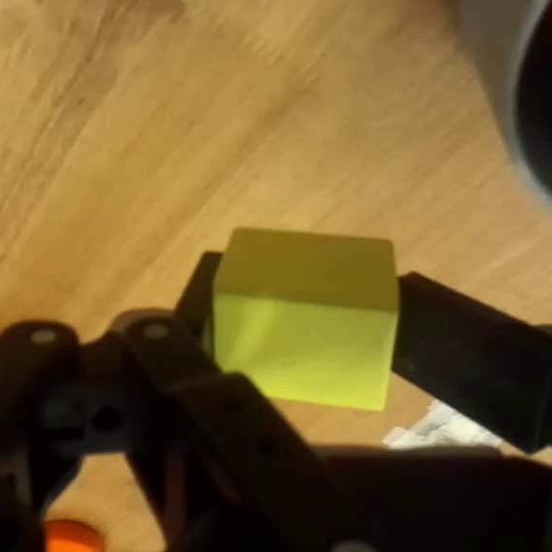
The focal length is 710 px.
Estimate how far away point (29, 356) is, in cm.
11.4
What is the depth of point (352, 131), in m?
0.217
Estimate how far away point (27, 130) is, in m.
0.221
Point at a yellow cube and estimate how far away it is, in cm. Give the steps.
Position in the image: (303, 355)
Edges: (212, 303), (397, 328)
Apparent size = √((397 − 212)² + (328 − 303)²) = 187 px
Actual size ≈ 3.5 cm
Depth = focal length × actual size ÷ apparent size = 710 × 3.5 ÷ 187 = 13.3 cm
